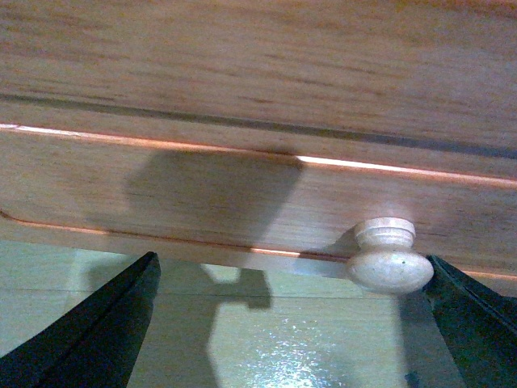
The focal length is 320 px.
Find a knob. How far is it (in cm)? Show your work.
Location: (386, 267)
Edges: (390, 217), (390, 293)
Span in the image = 293 - 217 = 76 px
Physical span: about 2.1 cm
Depth = focal length * physical span / span in the image = 320 * 2.1 / 76 = 8.8 cm
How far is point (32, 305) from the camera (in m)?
0.37
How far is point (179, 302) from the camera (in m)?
0.38
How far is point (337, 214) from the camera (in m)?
0.09
